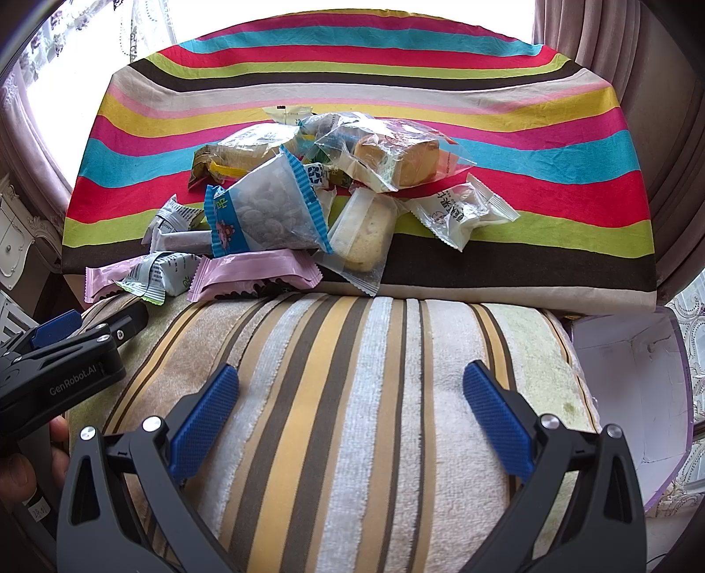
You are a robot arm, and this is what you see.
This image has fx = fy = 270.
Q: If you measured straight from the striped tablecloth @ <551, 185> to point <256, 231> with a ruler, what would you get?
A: roughly 0.33m
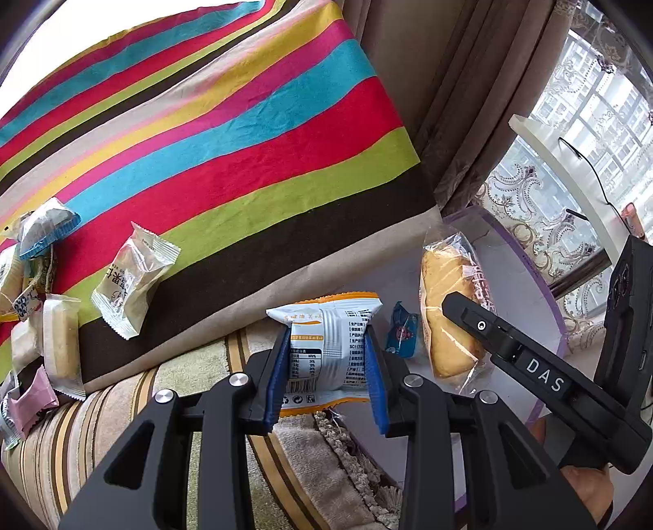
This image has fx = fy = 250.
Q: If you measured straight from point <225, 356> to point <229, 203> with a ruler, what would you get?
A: roughly 0.13m
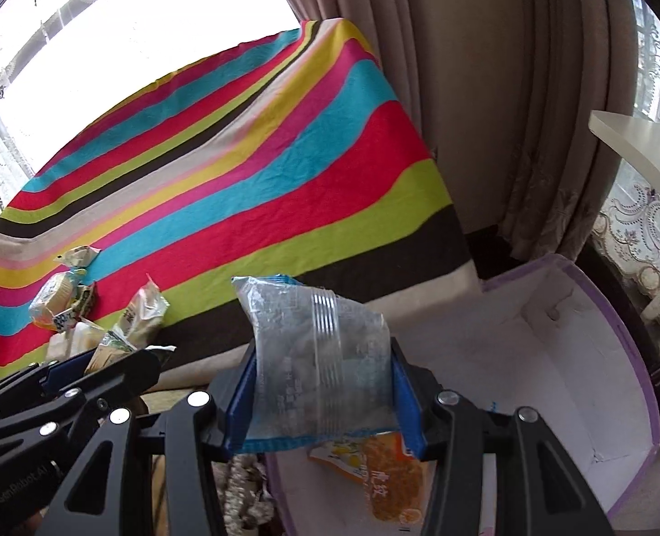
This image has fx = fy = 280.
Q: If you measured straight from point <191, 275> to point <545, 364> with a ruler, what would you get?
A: roughly 0.40m
